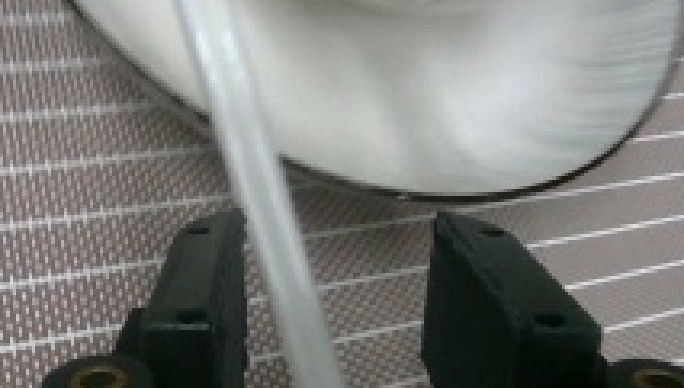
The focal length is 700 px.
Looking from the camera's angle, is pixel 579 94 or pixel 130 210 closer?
pixel 130 210

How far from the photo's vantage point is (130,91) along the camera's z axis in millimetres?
163

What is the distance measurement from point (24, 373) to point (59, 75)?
69 mm

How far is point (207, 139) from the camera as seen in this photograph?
16.6 cm

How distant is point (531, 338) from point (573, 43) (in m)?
0.15

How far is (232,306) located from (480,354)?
3.2 centimetres

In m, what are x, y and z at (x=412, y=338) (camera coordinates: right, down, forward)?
(0.016, 0.034, 0.166)

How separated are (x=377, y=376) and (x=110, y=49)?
9.1 centimetres

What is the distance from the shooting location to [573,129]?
0.18 meters

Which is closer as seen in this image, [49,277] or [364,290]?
[49,277]

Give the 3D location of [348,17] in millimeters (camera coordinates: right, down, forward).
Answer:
(1, -46, 186)

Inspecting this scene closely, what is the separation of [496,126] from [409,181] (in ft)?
0.14

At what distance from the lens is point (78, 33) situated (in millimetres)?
164

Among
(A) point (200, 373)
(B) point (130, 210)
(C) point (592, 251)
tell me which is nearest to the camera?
(A) point (200, 373)

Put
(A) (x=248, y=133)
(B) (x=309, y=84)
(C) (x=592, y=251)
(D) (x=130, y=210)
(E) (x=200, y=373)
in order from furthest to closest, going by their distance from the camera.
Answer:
(C) (x=592, y=251), (B) (x=309, y=84), (D) (x=130, y=210), (A) (x=248, y=133), (E) (x=200, y=373)

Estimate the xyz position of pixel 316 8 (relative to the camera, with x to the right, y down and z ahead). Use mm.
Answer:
(-7, -48, 184)

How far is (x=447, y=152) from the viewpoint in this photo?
0.17 m

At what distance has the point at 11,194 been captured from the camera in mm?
143

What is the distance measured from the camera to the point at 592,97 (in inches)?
7.37

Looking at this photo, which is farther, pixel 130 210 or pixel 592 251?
pixel 592 251

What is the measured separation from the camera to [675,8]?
0.20 m

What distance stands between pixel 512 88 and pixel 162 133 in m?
0.09

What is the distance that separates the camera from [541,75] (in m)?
0.20
